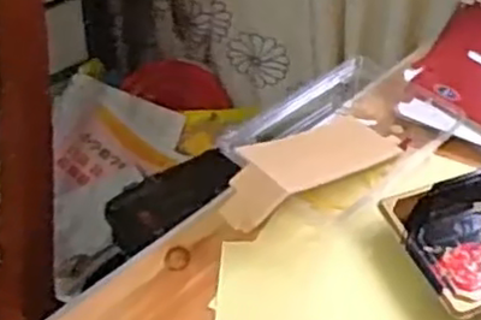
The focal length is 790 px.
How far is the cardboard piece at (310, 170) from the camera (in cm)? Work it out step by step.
Edge pixels: (225, 223), (394, 136)
Physical span ≈ 14.9 cm
Span in pixels = √((394 − 225)² + (223 − 136)²) = 190 px
Depth = focal length × physical span ÷ span in pixels = 790 × 14.9 ÷ 190 = 62.0 cm
